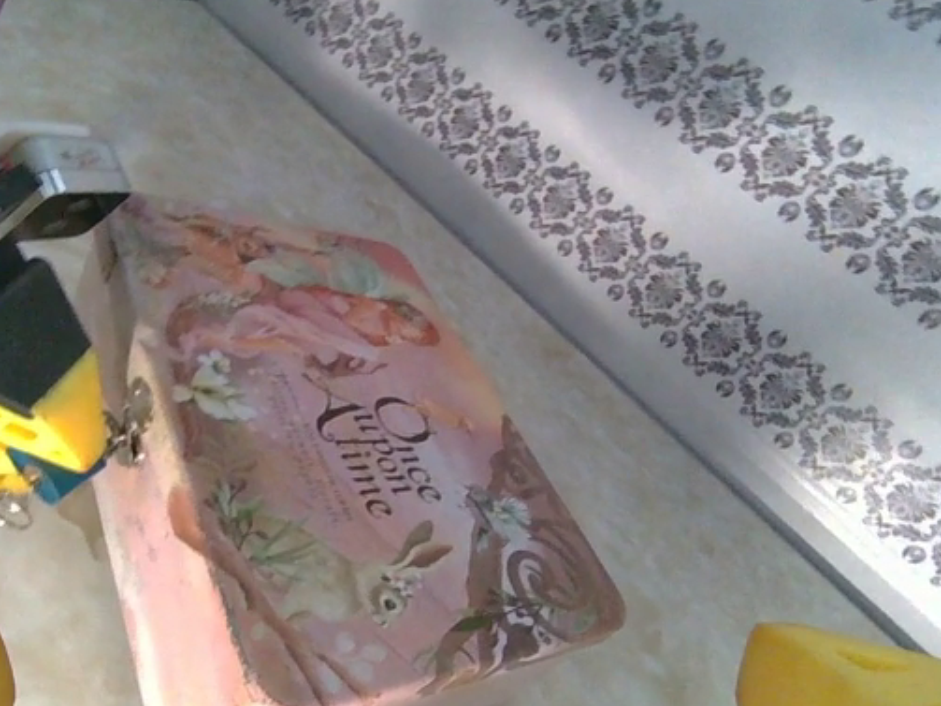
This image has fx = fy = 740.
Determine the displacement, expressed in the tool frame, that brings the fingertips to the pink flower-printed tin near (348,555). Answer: left: 0.3 inches, down: 3.8 inches and forward: 5.5 inches
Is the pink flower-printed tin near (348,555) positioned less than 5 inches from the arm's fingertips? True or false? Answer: false
